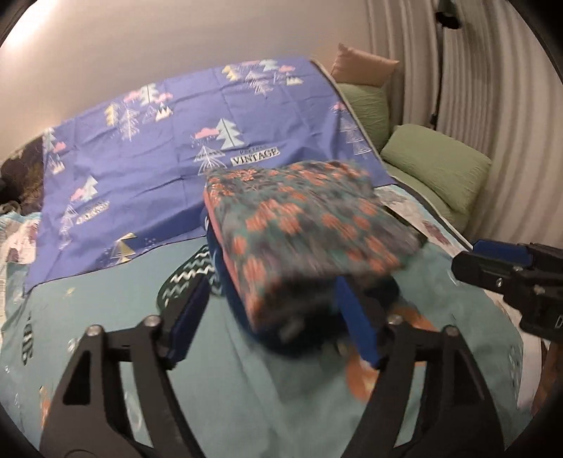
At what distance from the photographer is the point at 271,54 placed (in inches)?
35.27

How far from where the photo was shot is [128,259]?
18.90 inches

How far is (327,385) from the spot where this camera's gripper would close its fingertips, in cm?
19.1

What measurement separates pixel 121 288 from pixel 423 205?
0.925 m

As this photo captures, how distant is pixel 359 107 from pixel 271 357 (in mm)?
1134

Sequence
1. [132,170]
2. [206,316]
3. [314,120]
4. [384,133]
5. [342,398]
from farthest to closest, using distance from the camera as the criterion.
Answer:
1. [384,133]
2. [314,120]
3. [132,170]
4. [206,316]
5. [342,398]

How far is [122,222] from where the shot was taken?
21.79 inches

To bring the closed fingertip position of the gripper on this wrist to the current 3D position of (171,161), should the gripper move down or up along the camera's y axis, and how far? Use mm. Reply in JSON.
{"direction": "up", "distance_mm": 249}

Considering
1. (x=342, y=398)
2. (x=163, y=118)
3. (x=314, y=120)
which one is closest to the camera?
(x=342, y=398)

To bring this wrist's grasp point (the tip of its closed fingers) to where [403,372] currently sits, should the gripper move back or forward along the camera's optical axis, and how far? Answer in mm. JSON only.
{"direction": "back", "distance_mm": 86}

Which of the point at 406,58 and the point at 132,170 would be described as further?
the point at 406,58

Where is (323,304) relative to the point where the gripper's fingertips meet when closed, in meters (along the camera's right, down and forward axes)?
(0.055, 0.053, 0.085)

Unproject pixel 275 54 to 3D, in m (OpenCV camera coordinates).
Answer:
(0.019, -0.893, 0.899)

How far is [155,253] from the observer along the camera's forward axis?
0.469 metres

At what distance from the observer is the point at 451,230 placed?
0.564m

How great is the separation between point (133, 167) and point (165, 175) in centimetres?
17.6

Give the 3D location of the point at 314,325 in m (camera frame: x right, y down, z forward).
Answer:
(0.058, 0.142, 0.271)

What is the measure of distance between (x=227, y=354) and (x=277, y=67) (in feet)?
3.890

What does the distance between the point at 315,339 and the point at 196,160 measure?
0.648 meters

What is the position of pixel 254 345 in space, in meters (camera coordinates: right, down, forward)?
(-0.024, 0.168, 0.262)

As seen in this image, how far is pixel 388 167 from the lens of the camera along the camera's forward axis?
3.177 feet

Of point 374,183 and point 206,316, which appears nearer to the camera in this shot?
point 206,316

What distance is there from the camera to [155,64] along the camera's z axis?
0.728 metres

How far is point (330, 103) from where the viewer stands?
0.898 m

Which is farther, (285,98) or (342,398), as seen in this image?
(285,98)

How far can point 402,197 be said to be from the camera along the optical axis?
657 mm

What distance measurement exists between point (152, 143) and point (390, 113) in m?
1.354
